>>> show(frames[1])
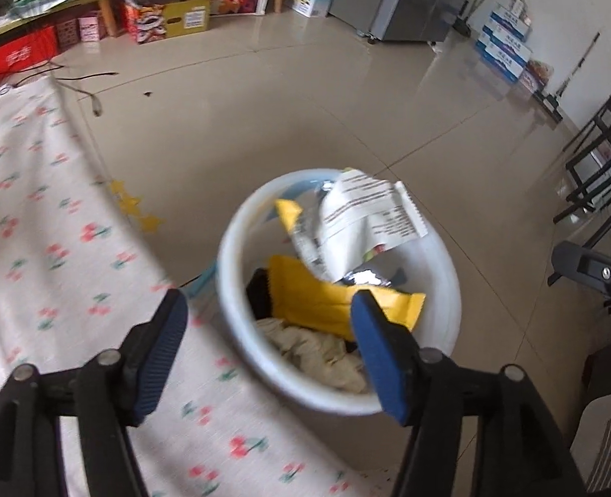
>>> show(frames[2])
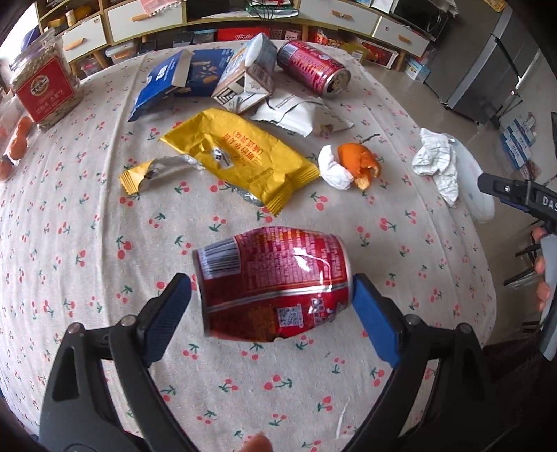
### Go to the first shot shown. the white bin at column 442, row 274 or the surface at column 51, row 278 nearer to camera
Depth-wise, of the white bin at column 442, row 274 and the surface at column 51, row 278, the nearer is the surface at column 51, row 278.

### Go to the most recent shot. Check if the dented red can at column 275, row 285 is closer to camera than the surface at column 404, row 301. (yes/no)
Yes

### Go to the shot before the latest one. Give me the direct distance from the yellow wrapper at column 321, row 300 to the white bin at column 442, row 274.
Measured point to point, the yellow wrapper at column 321, row 300 and the white bin at column 442, row 274 are 0.105 m apart.

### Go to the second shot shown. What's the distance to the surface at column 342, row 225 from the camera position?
Measured from the camera, the surface at column 342, row 225 is 0.161 m away.

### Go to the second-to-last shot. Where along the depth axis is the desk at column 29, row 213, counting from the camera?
The distance between the lens and the desk at column 29, row 213 is 0.143 m.

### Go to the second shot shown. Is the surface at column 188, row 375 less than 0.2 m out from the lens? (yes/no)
Yes

